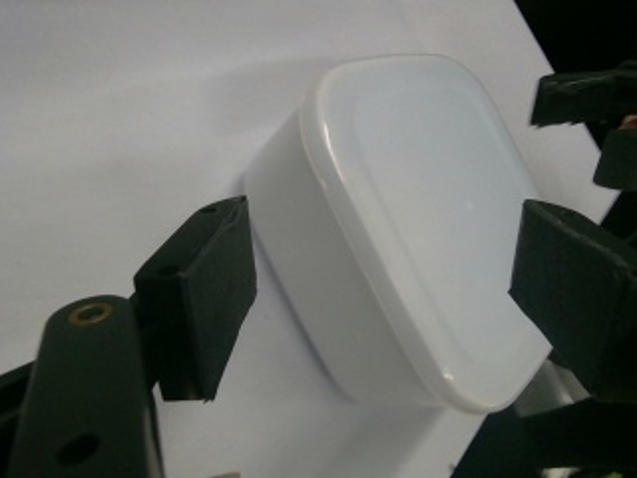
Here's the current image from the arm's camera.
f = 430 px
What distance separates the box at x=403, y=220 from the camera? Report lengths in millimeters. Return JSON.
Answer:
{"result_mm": 133}
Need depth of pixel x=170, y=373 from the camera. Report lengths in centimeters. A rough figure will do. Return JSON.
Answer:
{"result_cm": 8}
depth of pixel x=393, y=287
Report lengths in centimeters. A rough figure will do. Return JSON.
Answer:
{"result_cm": 12}
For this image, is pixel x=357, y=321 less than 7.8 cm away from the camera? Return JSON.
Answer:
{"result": false}
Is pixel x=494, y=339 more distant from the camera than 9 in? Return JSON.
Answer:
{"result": false}
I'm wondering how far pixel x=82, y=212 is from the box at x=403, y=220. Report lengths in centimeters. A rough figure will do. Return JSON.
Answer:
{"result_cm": 10}
